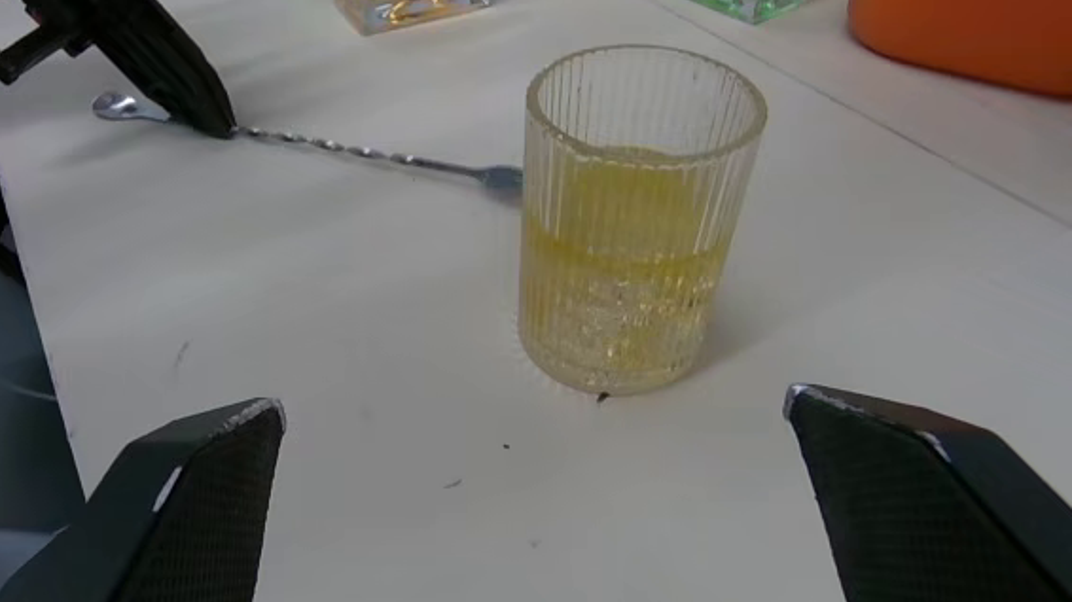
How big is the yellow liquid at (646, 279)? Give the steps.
Actual size ≈ 6.3 cm
Edges: (521, 270), (716, 285)
Size in the image = √((716 − 521)² + (285 − 270)²) = 196 px
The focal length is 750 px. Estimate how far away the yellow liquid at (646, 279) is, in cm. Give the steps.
Distance from the camera = focal length × actual size ÷ size in the image = 750 × 6.3 ÷ 196 = 24.1 cm
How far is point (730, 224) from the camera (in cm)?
22.7
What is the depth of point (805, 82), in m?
0.399
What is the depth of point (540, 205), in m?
0.226
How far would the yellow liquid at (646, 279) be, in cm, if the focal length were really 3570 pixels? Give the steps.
Distance from the camera = focal length × actual size ÷ size in the image = 3570 × 6.3 ÷ 196 = 114.8 cm
